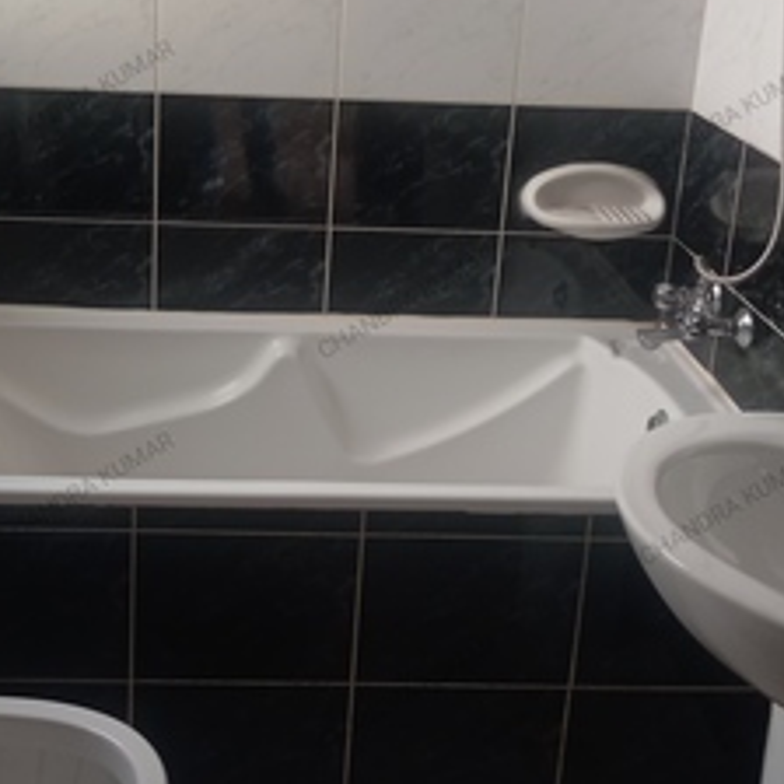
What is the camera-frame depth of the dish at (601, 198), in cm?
237.6
